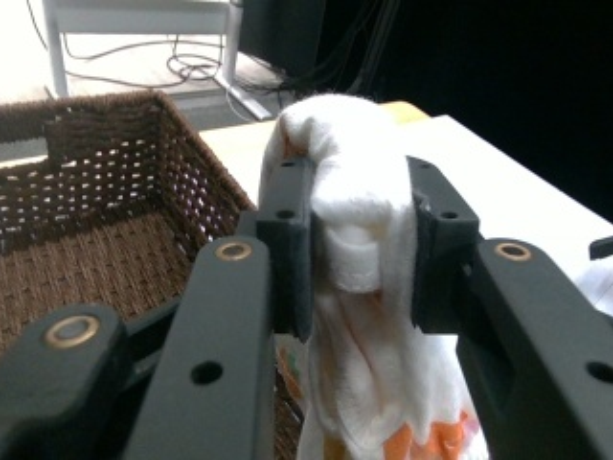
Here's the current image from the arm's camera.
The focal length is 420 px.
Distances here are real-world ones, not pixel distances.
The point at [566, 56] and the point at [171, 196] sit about 118 centimeters from each other.
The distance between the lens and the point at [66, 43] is 205 centimeters.
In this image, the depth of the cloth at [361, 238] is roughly 9 centimeters.
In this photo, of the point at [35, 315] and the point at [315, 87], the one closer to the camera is the point at [35, 315].
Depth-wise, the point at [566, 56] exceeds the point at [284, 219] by 101 centimeters.
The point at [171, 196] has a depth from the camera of 38 centimeters.
